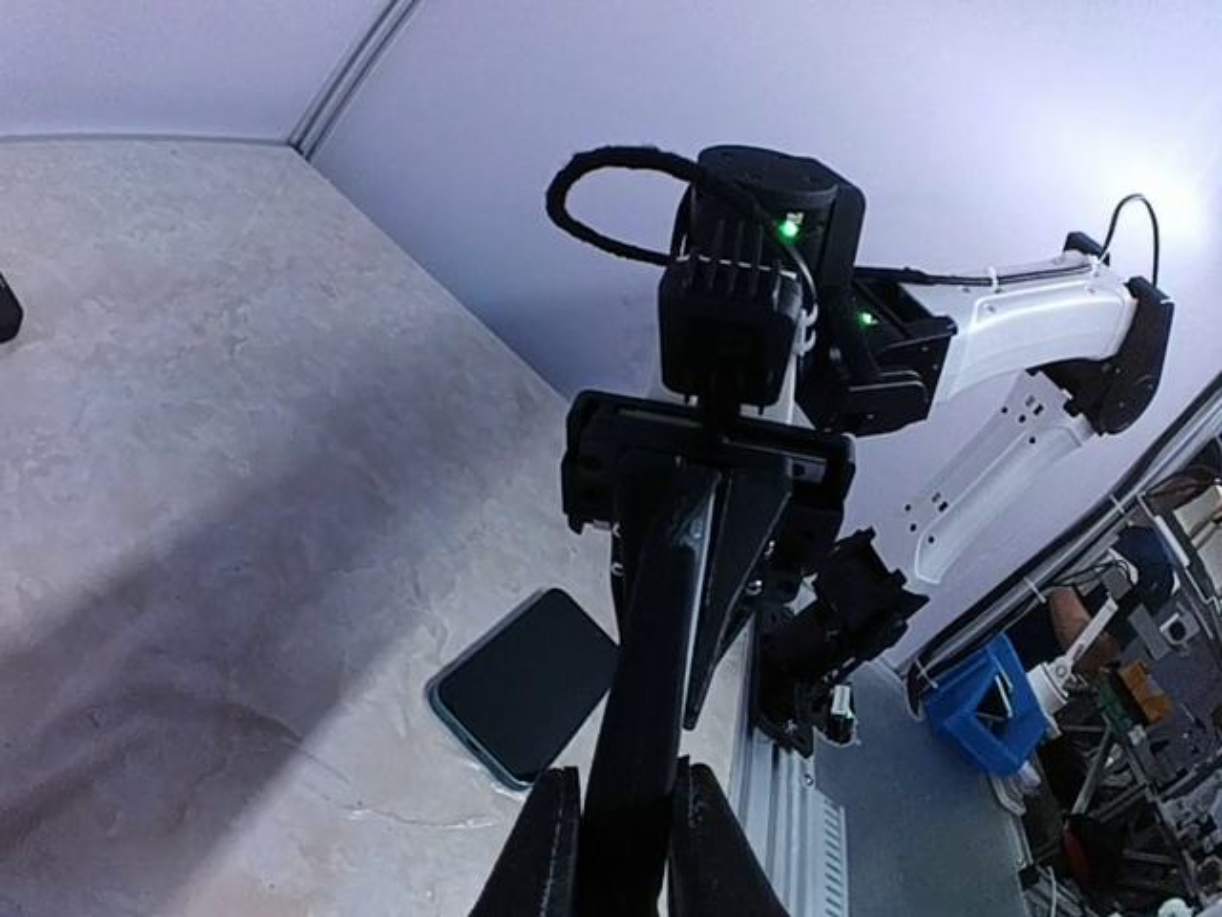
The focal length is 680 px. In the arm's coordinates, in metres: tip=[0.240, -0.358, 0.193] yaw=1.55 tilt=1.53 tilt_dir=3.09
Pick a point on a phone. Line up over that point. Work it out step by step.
Phone: pixel (531, 679)
Going straight down, the gripper lands at: (621, 794)
Gap right in the picture ≈ 0.088 m (measured in the arm's xy plane; from this camera angle, the point appears left of the landing spot)
Gap up in the picture ≈ 0.200 m
Picture right, in the arm's axes = (cos(yaw), sin(yaw)) = (cos(1.55), sin(1.55)) = (0.021, 1.000)
Picture up, in the arm's axes = (-sin(yaw), cos(yaw)) = (-1.000, 0.021)
Move = gap right · picture right + gap up · picture up = 0.088 · (0.021, 1.000) + 0.200 · (-1.000, 0.021) = (-0.198, 0.092) m
Target = tip + move = (0.240, -0.358) + (-0.198, 0.092) = (0.042, -0.266) m
Distance to move = √((-0.198)² + 0.092²) = 0.218 m
Lined up to begin with (within 0.02 m)? 0.218 ≥ 0.02, so no
